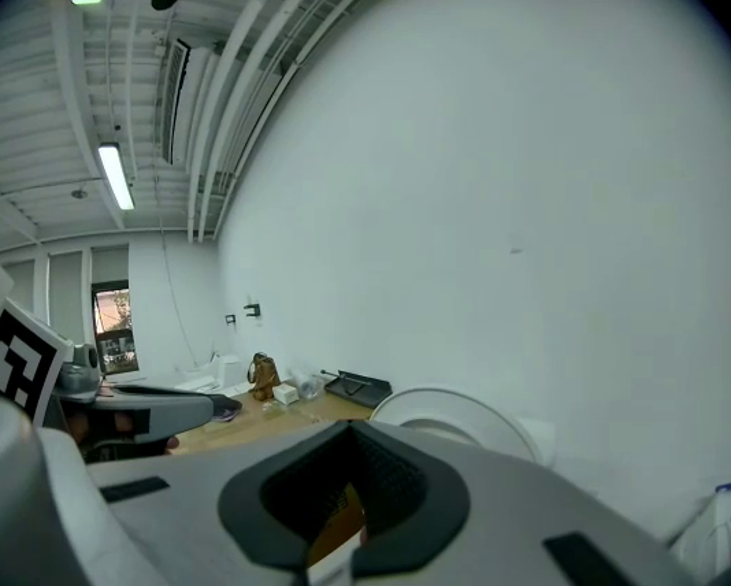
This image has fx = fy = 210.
The depth of the point at (204, 269) minus the depth of the seat at (459, 412) comes out to 259.4cm.
The depth of the point at (351, 321) minus the depth of the point at (471, 255) comes out to 29.8cm.
The depth of the point at (256, 140) minus the depth of the point at (374, 244) comes out to 84.0cm.
The straight-line distance between the point at (158, 307) and the seat at (459, 412) is 393.8cm.
Along the camera's viewing axis, the point at (164, 274) is 246.2cm out.
From the point at (374, 244) to the point at (471, 255) it is 30.6cm.
